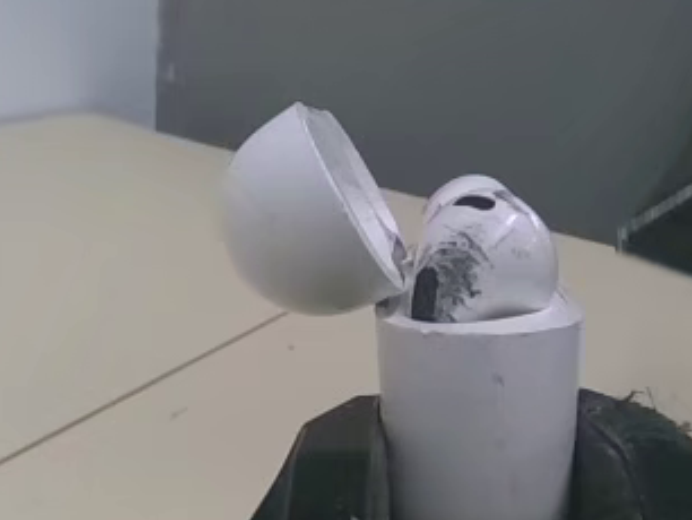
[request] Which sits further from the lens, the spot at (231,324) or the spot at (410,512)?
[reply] spot at (231,324)
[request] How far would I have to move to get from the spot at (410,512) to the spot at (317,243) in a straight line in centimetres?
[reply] 2.8
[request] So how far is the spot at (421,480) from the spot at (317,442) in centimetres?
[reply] 1.0
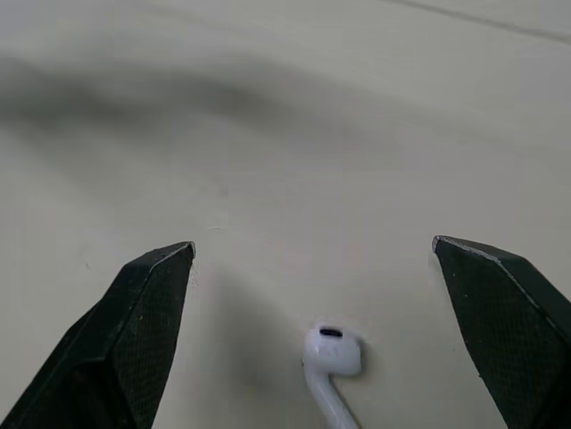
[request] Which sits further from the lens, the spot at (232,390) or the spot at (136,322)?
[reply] spot at (232,390)
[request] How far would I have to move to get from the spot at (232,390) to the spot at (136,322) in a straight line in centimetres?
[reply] 4.5
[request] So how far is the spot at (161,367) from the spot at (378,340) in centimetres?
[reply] 5.9
